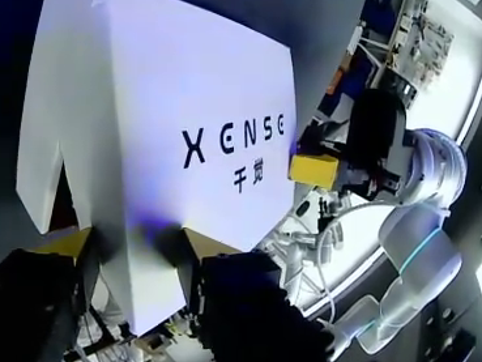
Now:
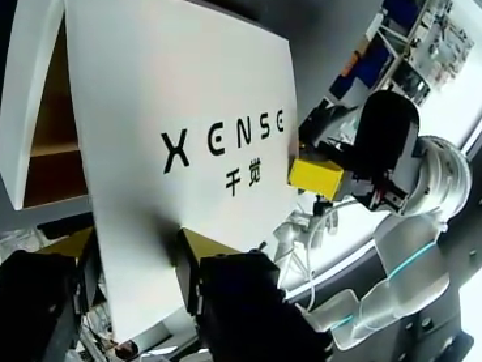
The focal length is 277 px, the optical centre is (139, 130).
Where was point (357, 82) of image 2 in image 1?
[344, 98]
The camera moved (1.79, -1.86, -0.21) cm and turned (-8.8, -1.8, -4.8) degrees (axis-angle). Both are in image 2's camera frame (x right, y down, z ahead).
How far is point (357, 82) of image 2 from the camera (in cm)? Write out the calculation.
In image 1: (344, 98)
Lens distortion: too large to triangulate
Depth by eye ≈ 317.2 cm
